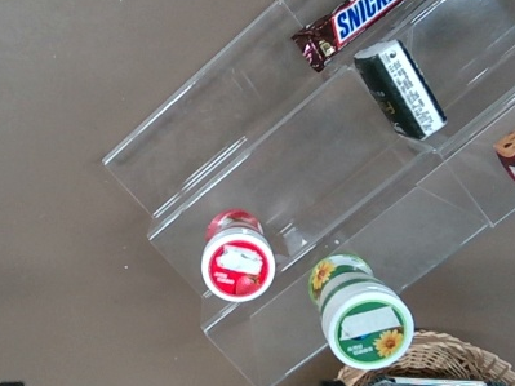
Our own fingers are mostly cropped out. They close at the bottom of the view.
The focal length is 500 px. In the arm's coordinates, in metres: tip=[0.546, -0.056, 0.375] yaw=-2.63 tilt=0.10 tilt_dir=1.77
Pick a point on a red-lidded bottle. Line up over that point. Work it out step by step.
Red-lidded bottle: at (238, 260)
Where the gripper would land: (207, 197)
Offset right in the image ≈ 0.025 m
Offset up in the image ≈ -0.030 m
Image right, in the arm's axes = (cos(yaw), sin(yaw)) = (cos(-2.63), sin(-2.63)) = (-0.872, -0.490)
Image up, in the arm's axes = (-sin(yaw), cos(yaw)) = (0.490, -0.872)
Move = offset right × image right + offset up × image up = 0.025 × (-0.872, -0.490) + (-0.030) × (0.490, -0.872) = (-0.036, 0.014) m
New position = tip + move = (0.546, -0.056) + (-0.036, 0.014) = (0.510, -0.042) m
Distance to move = √((-0.036)² + 0.014²) = 0.039 m
Lined up already (within 0.02 m)? 0.039 ≥ 0.02, so no
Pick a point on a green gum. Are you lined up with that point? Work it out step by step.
Green gum: at (363, 316)
Where the gripper would land: (207, 197)
Offset right in the image ≈ 0.102 m
Offset up in the image ≈ -0.048 m
Image right, in the arm's axes = (cos(yaw), sin(yaw)) = (cos(-2.63), sin(-2.63)) = (-0.872, -0.490)
Image up, in the arm's axes = (-sin(yaw), cos(yaw)) = (0.490, -0.872)
Move = offset right × image right + offset up × image up = 0.102 × (-0.872, -0.490) + (-0.048) × (0.490, -0.872) = (-0.112, -0.008) m
New position = tip + move = (0.546, -0.056) + (-0.112, -0.008) = (0.434, -0.064) m
Distance to move = √((-0.112)² + (-0.008)²) = 0.112 m
Lined up (within 0.02 m)? 0.112 ≥ 0.02, so no
